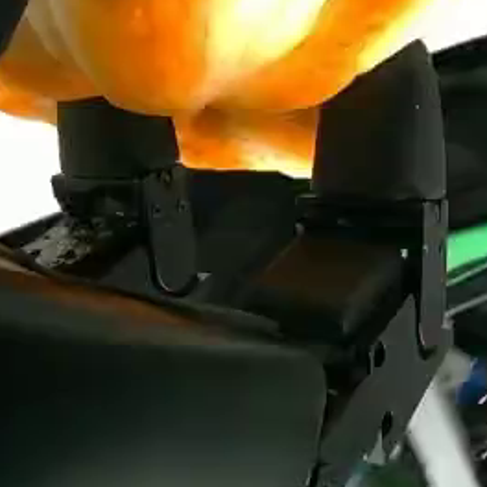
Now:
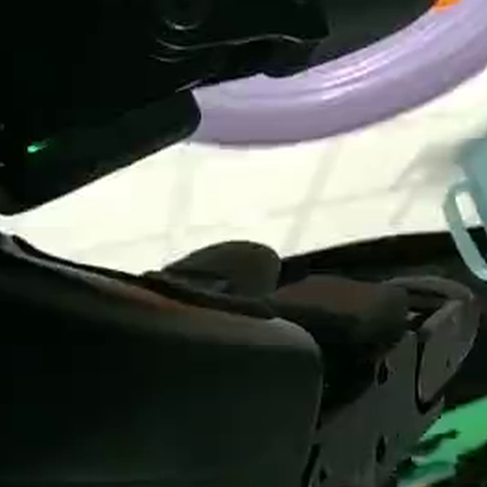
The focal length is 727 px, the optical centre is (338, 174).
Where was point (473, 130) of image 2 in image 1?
out of view
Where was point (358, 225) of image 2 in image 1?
[463, 23]
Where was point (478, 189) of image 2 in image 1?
out of view
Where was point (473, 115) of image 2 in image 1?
out of view
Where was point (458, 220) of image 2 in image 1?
out of view
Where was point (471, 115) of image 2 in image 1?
out of view
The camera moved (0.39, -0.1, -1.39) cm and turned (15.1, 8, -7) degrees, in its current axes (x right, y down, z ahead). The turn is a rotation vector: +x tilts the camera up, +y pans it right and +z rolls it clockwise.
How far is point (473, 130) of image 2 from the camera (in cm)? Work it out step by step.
Match in image 1: out of view, so can't triangulate
Depth ≈ 46.1 cm
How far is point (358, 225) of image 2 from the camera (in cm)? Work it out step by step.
Match in image 1: (463, 23)
Lens distortion: small
With the camera's turn undone = (463, 23) rotated by (-15.1, -8, 7) degrees = (364, 227)
Parallax in x = 364 - 358 = 6 px, too small to triangulate
Depth ≈ 53.5 cm
